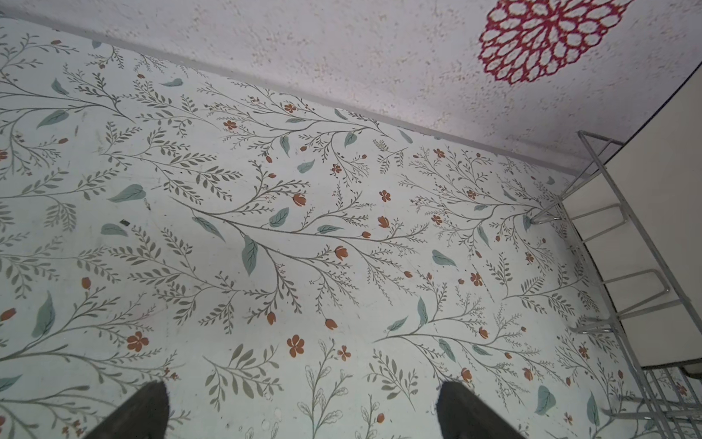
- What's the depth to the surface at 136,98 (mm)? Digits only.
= 313
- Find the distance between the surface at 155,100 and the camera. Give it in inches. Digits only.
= 12.7
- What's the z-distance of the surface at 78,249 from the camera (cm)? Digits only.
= 21.2
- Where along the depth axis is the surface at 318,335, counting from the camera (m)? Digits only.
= 0.263
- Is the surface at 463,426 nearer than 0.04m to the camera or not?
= Nope.
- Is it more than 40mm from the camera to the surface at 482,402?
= Yep.
